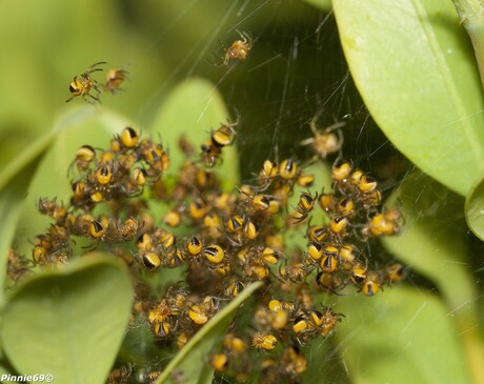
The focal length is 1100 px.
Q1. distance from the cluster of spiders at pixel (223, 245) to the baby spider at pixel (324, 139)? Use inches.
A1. 0.5 in

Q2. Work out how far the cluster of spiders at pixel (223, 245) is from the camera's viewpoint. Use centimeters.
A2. 7.9 cm

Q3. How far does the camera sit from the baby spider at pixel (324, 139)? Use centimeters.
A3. 8.3 cm

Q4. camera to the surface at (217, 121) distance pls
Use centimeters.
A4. 8.4 cm

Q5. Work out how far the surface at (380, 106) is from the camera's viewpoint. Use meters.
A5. 0.071 m

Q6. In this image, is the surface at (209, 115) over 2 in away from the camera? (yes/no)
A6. yes

